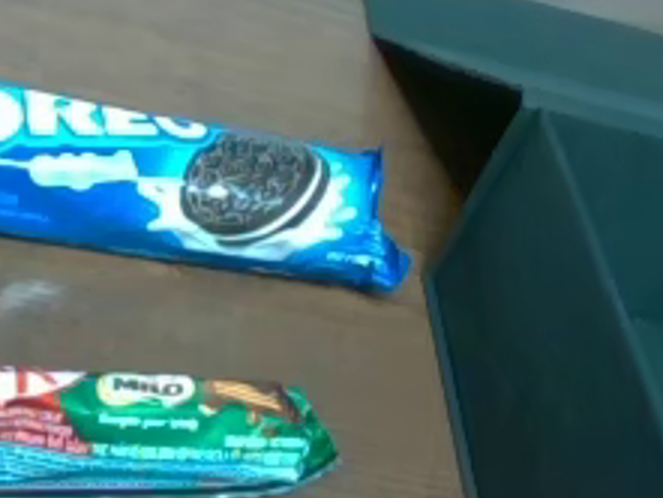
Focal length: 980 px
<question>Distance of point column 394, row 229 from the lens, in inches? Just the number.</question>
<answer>14.8</answer>
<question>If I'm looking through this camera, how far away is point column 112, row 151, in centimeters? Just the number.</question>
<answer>29.3</answer>
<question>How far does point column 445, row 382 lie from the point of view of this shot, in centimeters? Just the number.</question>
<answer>32.6</answer>
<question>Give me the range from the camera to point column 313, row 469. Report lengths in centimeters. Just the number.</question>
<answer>26.2</answer>
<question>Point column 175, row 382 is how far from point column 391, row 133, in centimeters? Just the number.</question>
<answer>20.0</answer>
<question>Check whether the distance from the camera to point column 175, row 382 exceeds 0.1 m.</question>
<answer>Yes.</answer>
